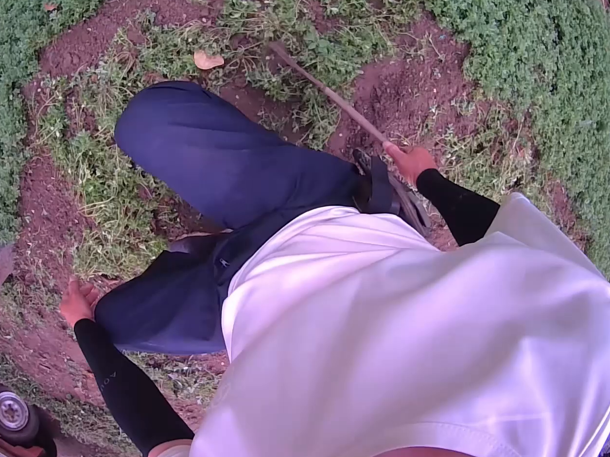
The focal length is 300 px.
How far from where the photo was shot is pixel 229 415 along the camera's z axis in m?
0.196

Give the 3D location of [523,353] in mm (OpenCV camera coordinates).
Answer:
(120, 69, 120)

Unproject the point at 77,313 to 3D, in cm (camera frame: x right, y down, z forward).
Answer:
(-41.9, 16.2, 41.6)

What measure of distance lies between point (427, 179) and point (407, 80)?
0.424m

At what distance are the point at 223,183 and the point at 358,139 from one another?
0.535 metres

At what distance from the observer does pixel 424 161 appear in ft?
1.830

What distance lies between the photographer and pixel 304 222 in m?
0.391

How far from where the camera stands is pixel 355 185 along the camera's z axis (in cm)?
46.6

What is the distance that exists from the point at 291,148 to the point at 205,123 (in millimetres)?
130

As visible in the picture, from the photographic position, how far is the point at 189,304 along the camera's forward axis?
481mm

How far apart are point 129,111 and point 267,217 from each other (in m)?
0.249

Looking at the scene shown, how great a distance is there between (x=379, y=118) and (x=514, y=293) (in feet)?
2.335

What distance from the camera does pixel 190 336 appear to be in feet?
1.572

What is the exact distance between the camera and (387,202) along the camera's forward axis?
39.2cm

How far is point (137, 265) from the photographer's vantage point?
33.02 inches

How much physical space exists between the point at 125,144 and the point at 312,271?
304 millimetres

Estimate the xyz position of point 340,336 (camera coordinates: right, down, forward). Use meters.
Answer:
(0.026, 0.080, 0.210)

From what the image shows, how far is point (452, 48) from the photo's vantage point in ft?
2.432
